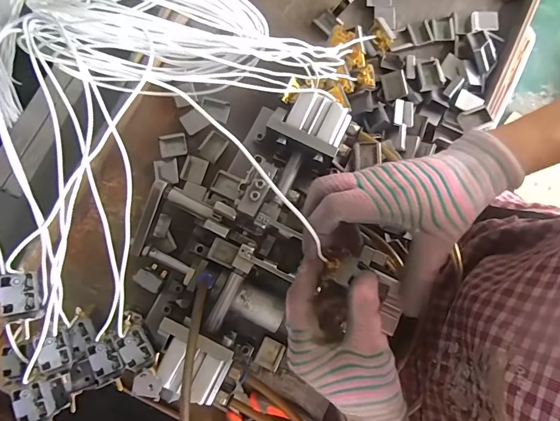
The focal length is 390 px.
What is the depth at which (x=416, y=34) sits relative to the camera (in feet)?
1.67

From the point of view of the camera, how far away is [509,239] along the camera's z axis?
0.40m

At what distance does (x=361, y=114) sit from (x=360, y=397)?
0.31m

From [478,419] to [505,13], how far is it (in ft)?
1.60

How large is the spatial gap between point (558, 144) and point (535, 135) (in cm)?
1.9

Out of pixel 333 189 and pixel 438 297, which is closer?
pixel 333 189

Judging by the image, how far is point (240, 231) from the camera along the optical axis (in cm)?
40.4

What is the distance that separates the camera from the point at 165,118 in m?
0.47

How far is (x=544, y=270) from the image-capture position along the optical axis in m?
0.29

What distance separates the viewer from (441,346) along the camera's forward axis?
0.35 m

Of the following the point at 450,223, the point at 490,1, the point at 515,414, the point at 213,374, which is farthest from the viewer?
the point at 490,1

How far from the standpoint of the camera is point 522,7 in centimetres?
51.2

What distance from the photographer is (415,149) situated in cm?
45.6

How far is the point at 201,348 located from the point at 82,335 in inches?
4.82

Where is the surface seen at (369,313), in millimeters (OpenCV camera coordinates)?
(63, 73, 276)

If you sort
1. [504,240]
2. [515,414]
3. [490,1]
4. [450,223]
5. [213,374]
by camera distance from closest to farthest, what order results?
[515,414]
[450,223]
[213,374]
[504,240]
[490,1]

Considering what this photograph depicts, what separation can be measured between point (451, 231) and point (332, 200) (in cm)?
9.0

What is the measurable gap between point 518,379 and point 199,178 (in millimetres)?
356

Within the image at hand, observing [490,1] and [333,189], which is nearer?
[333,189]

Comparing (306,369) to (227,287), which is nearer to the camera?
(306,369)

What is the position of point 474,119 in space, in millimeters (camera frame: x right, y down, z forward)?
(232, -108, 466)

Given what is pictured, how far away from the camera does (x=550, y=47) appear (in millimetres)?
1349

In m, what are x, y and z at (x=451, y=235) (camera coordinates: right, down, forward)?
(0.123, 0.018, 0.281)
